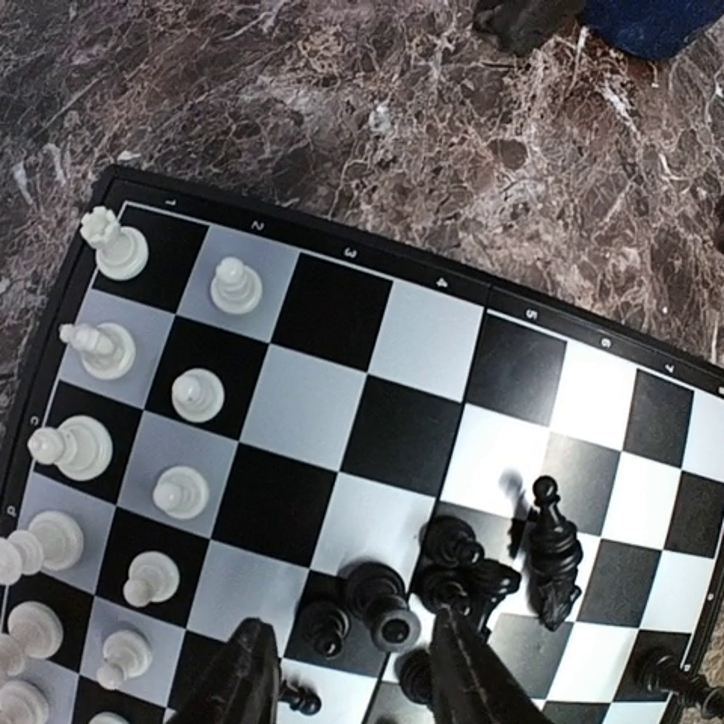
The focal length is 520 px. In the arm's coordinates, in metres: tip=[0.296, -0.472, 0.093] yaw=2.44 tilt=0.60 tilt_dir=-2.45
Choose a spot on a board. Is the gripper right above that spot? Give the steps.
Board: at (331, 314)
Where the gripper would land: (332, 573)
Error right in the picture ≈ 0.001 m
Error up in the picture ≈ 0.081 m
Picture right, in the arm's axes = (cos(yaw), sin(yaw)) = (cos(2.44), sin(2.44)) = (-0.764, 0.645)
Picture up, in the arm's axes = (-sin(yaw), cos(yaw)) = (-0.645, -0.764)
Move = error right × picture right + error up × picture up = 0.001 × (-0.764, 0.645) + 0.081 × (-0.645, -0.764) = (-0.053, -0.061) m
New position = tip + move = (0.296, -0.472) + (-0.053, -0.061) = (0.243, -0.533) m
Length of the move = √((-0.053)² + (-0.061)²) = 0.081 m
Lined up (within 0.02 m)? 0.081 ≥ 0.02, so no
